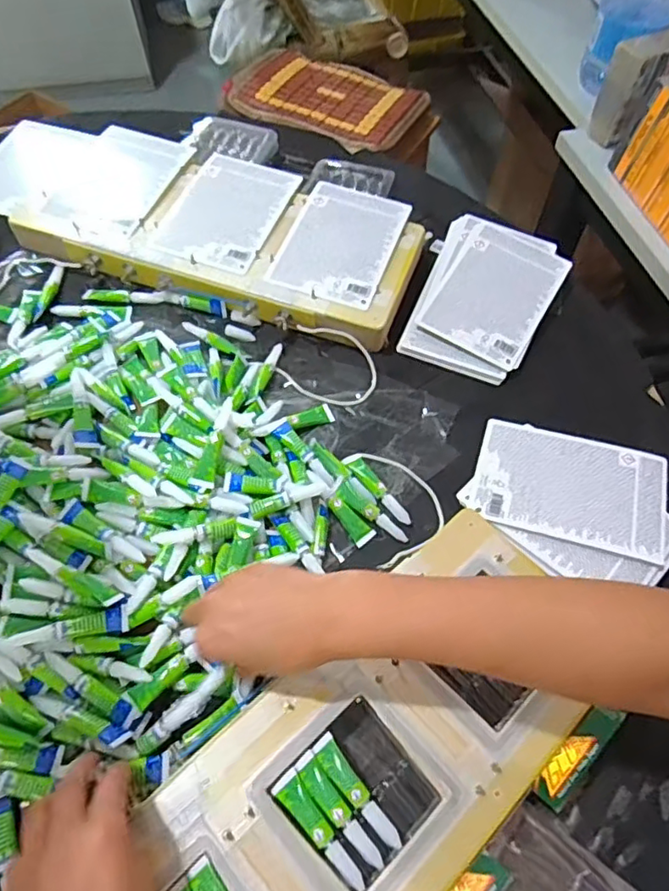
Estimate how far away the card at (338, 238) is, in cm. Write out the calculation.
Edges: (360, 191), (314, 298)
Real span ~ 12.8 cm
Span in pixels = sqrt((360 - 314)**2 + (298 - 191)**2) = 116 px
Focal length ~ 590 px
Depth = focal length * real span / span in pixels = 590 * 12.8 / 116 = 65.1 cm
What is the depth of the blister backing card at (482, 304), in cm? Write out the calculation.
Edges: (518, 230), (457, 350)
Real span ~ 14.8 cm
Span in pixels = sqrt((518 - 457)**2 + (350 - 230)**2) = 135 px
Depth = focal length * real span / span in pixels = 590 * 14.8 / 135 = 64.7 cm
